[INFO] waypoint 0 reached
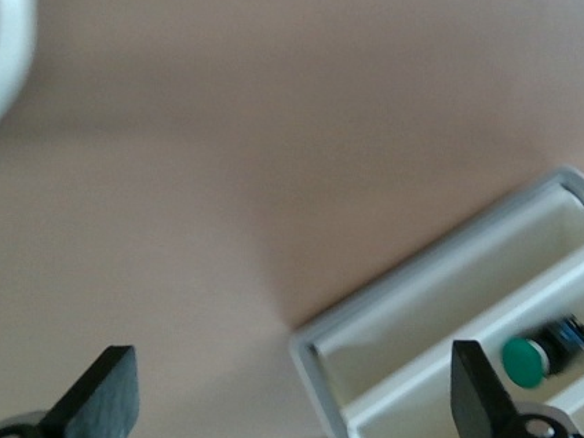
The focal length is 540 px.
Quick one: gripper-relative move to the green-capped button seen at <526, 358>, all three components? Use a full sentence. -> I'd say 16.0 cm to the right, 11.7 cm down and 23.4 cm forward.
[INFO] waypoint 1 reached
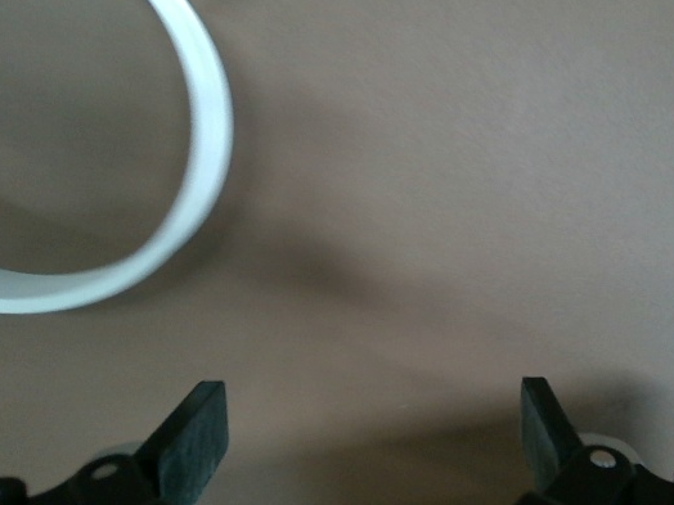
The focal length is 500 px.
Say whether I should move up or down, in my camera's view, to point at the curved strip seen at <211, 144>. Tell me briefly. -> The answer is up.
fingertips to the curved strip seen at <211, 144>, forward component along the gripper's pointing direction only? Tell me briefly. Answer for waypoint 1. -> Roughly 4.3 cm ahead of the tips.
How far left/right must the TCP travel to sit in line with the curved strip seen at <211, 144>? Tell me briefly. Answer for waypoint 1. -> Best guess: 6.9 cm to the left.
